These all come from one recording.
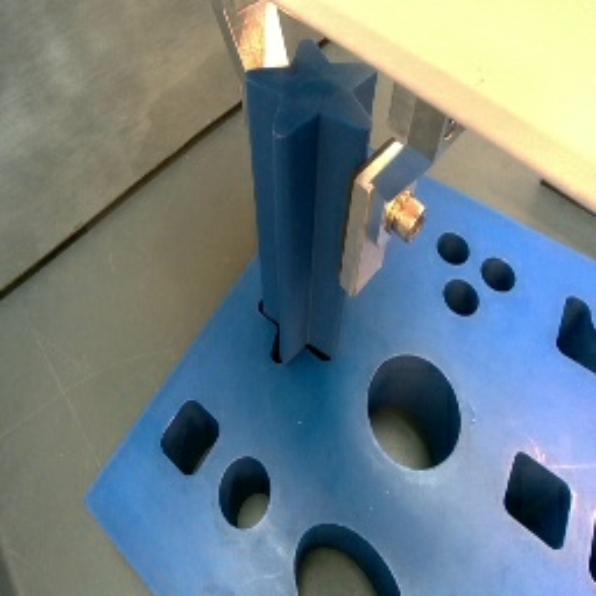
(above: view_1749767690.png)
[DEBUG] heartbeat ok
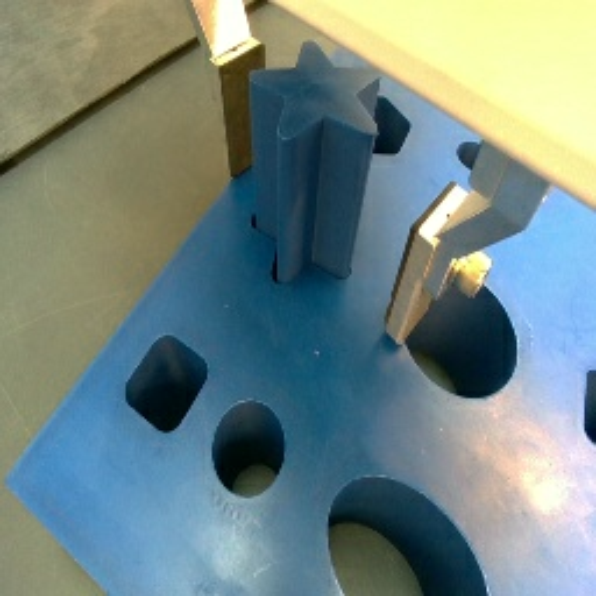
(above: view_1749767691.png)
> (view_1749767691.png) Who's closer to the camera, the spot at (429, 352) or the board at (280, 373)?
board at (280, 373)
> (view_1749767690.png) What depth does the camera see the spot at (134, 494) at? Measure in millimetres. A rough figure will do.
161
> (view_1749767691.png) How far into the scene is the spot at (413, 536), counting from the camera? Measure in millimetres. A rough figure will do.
128
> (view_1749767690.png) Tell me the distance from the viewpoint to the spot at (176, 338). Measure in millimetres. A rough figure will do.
253
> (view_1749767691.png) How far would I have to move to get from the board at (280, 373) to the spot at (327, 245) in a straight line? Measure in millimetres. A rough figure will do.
40
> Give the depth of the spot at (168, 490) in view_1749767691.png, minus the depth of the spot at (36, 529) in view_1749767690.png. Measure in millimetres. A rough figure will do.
-95
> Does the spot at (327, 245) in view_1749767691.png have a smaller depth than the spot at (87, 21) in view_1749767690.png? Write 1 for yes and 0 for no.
1
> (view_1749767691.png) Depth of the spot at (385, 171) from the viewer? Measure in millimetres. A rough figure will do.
173
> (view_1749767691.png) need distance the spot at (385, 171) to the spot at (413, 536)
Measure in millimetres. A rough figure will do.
118
